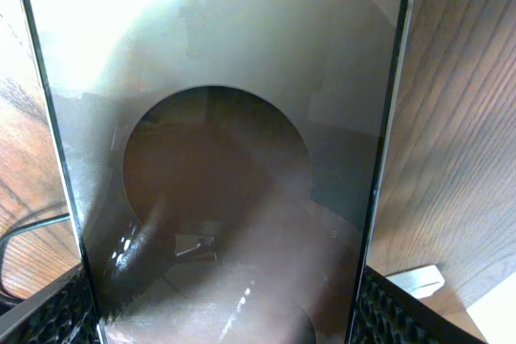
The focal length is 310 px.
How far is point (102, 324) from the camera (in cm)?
9.0
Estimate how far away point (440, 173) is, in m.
0.285
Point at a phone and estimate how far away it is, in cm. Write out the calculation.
Position in the image: (222, 98)
Edges: (62, 171), (381, 171)
Size in pixels = 381 - 62 = 319 px
True size ≈ 7.6 cm
Distance from the camera = focal length × true size / size in pixels = 310 × 7.6 / 319 = 7.4 cm
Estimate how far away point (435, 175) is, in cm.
28.6
